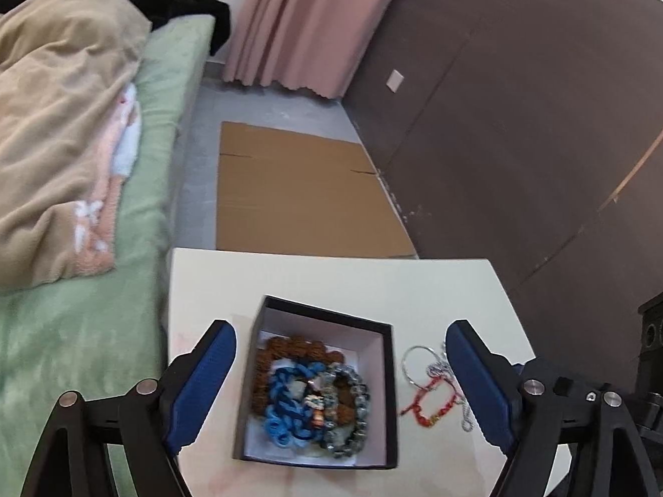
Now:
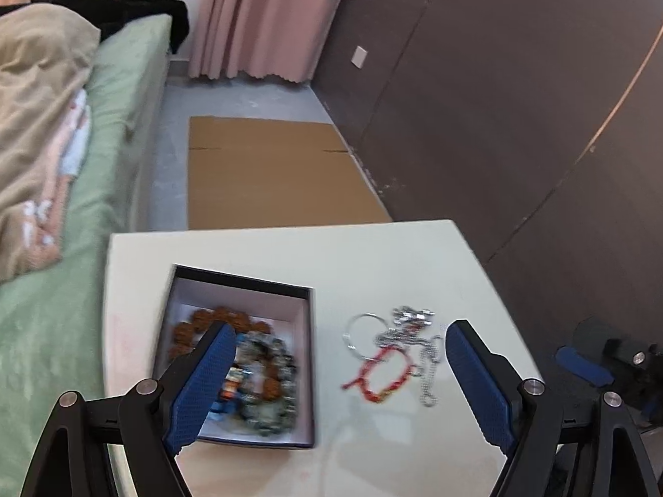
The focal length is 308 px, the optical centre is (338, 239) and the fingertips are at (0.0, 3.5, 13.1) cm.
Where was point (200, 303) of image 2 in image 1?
[280, 332]
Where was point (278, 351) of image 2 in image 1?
[356, 381]
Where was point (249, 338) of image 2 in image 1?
[333, 369]
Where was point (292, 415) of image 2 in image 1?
[362, 439]
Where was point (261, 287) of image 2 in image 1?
[342, 320]
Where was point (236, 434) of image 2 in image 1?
[307, 457]
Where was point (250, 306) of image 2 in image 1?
[326, 336]
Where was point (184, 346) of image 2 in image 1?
[262, 373]
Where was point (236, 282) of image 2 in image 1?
[319, 315]
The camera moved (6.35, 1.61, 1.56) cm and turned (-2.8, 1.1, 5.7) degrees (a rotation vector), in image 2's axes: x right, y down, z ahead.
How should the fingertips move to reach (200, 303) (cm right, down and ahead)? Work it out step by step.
Same point in image 1: (280, 332)
Lens distortion: too large to triangulate
Depth ≈ 22.6 cm
Right of the camera ≈ -11.1 cm
Down from the camera ≈ 5.2 cm
From the fingertips = (right, down, depth) - fingertips = (-11.1, 5.2, 22.6) - (0.0, 3.5, 13.1) = (-11.1, 1.7, 9.5) cm
Is that point where the fingertips would close? no
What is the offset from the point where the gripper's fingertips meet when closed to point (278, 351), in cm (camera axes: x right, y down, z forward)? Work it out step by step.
Same point in image 1: (356, 381)
Lens distortion: too large to triangulate
Depth ≈ 21.2 cm
Right of the camera ≈ -4.4 cm
Down from the camera ≈ 8.2 cm
From the fingertips = (right, down, depth) - fingertips = (-4.4, 8.2, 21.2) - (0.0, 3.5, 13.1) = (-4.4, 4.7, 8.1) cm
Is that point where the fingertips would close? no
